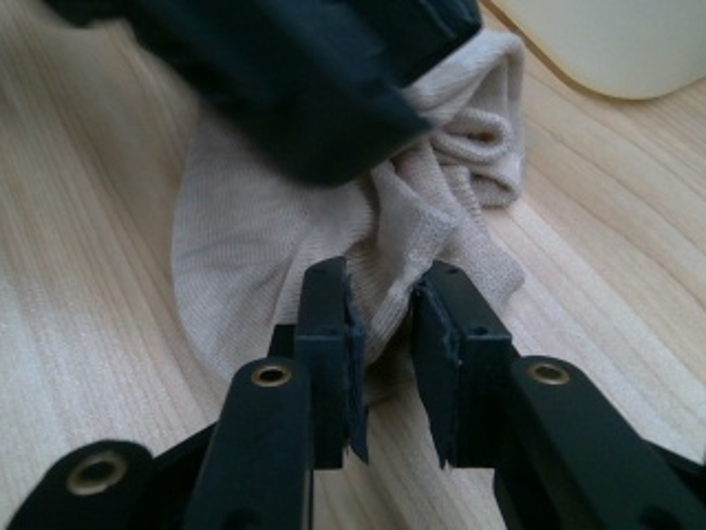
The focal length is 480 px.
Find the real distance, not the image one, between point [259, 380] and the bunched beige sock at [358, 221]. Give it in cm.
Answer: 4.8 centimetres.
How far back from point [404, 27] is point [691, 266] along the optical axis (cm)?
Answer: 5.0 centimetres.
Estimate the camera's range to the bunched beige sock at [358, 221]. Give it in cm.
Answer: 10.0 centimetres.
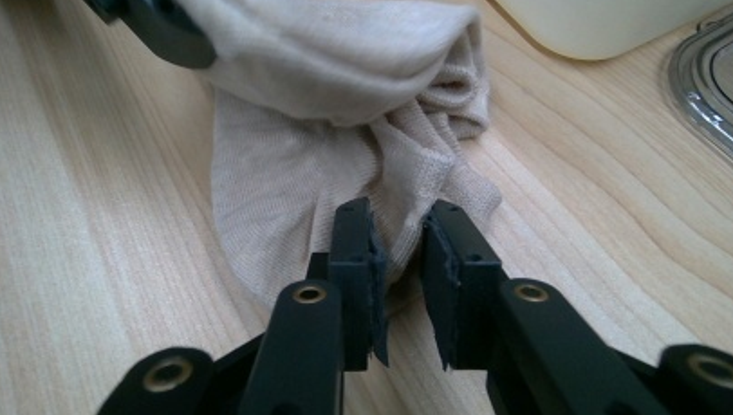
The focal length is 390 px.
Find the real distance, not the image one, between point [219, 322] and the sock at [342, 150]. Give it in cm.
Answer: 5.7 centimetres.
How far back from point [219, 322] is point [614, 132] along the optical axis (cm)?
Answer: 3.5 centimetres.
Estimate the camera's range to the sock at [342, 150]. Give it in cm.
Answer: 10.6 centimetres.
